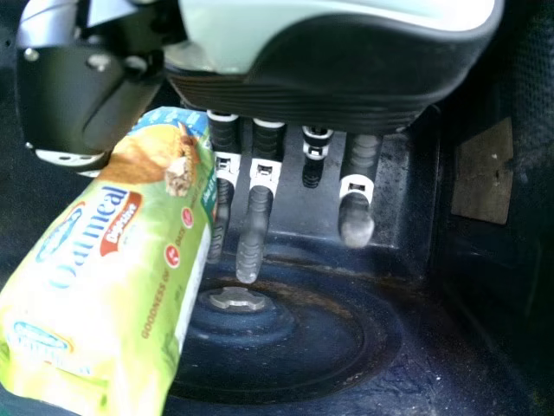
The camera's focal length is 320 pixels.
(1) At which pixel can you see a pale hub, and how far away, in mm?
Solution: (238, 300), 193 millimetres
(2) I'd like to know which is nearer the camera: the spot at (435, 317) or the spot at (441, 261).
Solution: The spot at (435, 317)
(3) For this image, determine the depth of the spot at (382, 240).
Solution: Around 319 millimetres
